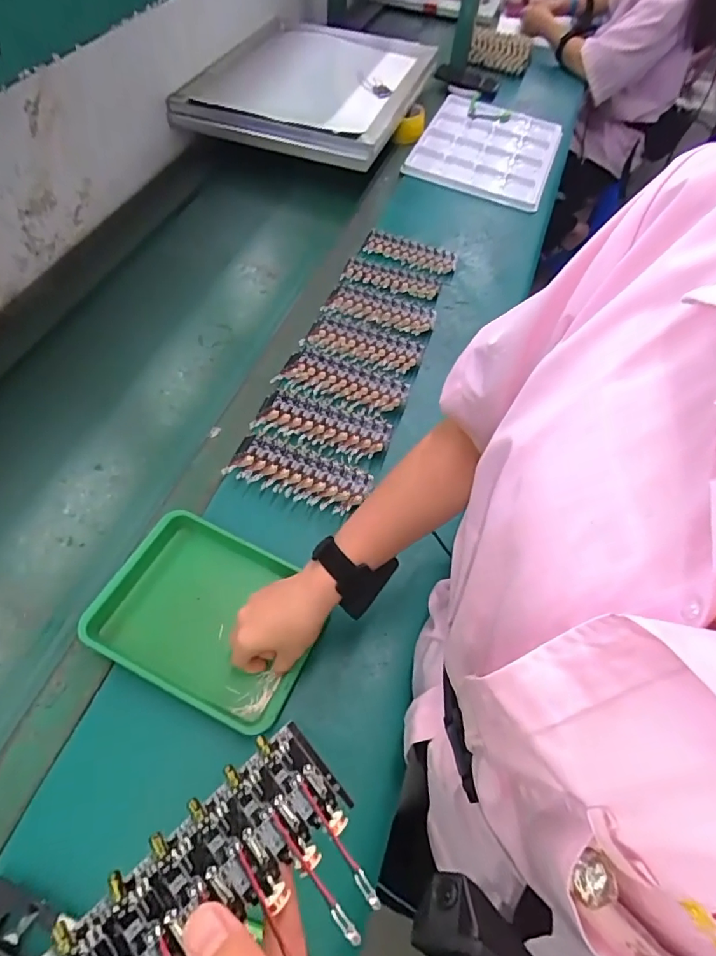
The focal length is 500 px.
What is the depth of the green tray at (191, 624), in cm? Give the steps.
Opposite edges: (119, 568), (301, 670)
Actual span ≈ 21.9 cm
Span in pixels = √((301 − 119)² + (670 − 568)²) = 209 px
Distance from the camera = focal length × actual span ÷ span in pixels = 500 × 21.9 ÷ 209 = 52.4 cm
